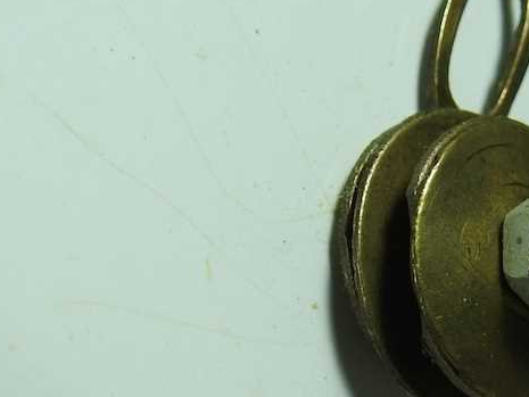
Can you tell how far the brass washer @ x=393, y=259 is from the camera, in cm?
12
